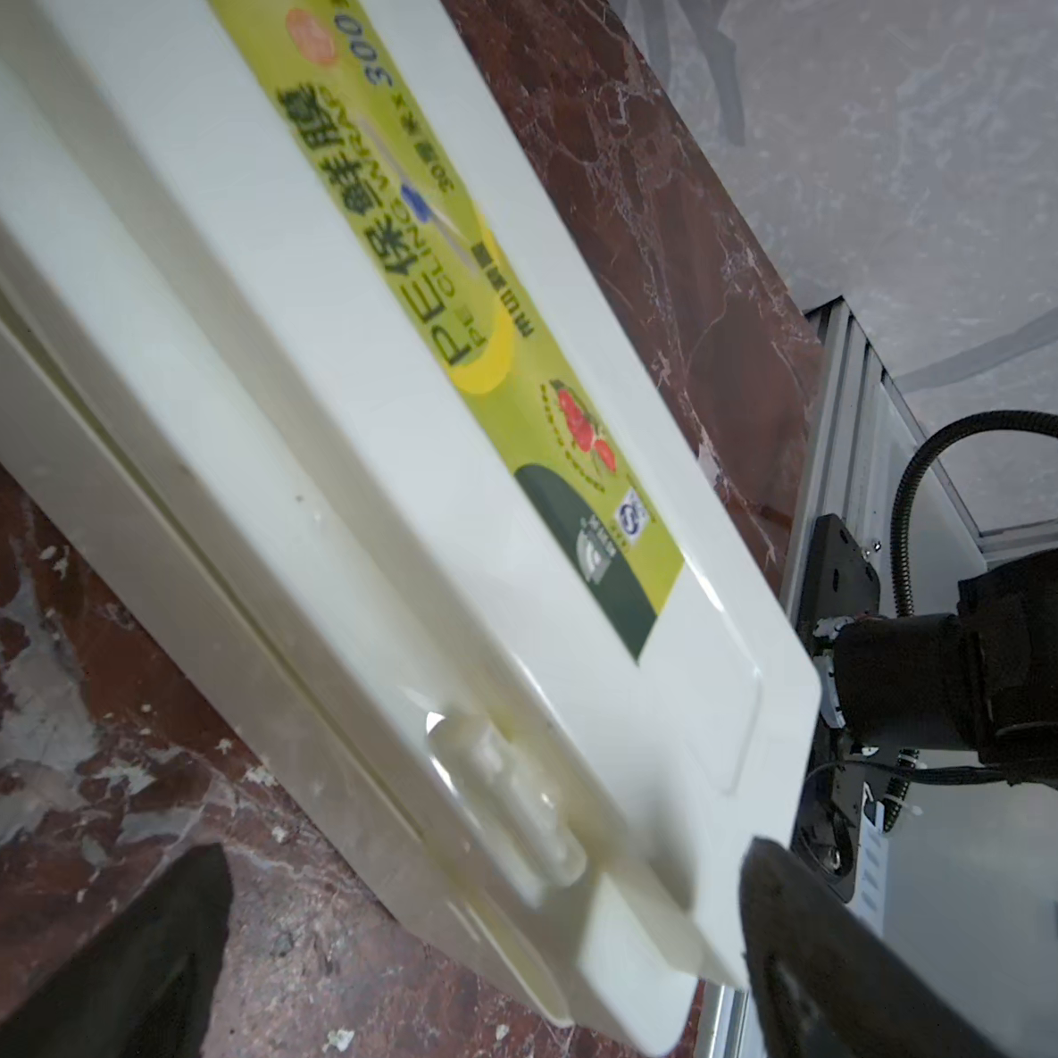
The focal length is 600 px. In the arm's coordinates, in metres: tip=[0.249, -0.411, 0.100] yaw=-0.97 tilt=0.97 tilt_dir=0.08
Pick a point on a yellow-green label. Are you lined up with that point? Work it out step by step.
Yellow-green label: pixel (315, 54)
Where the gripper would land if lowered vertically: (460, 866)
Offset right in the picture ≈ -0.044 m
Offset up in the picture ≈ 0.116 m
Picture right, in the arm's axes = (cos(yaw), sin(yaw)) = (cos(-0.97), sin(-0.97)) = (0.565, -0.825)
Picture up, in the arm's axes = (-sin(yaw), cos(yaw)) = (0.825, 0.565)
Move = offset right × picture right + offset up × picture up = -0.044 × (0.565, -0.825) + 0.116 × (0.825, 0.565) = (0.071, 0.102) m
Goal = tip + move = (0.249, -0.411) + (0.071, 0.102) = (0.320, -0.309) m
Distance to move = √(0.071² + 0.102²) = 0.124 m
Lined up (within 0.02 m)? 0.124 ≥ 0.02, so no
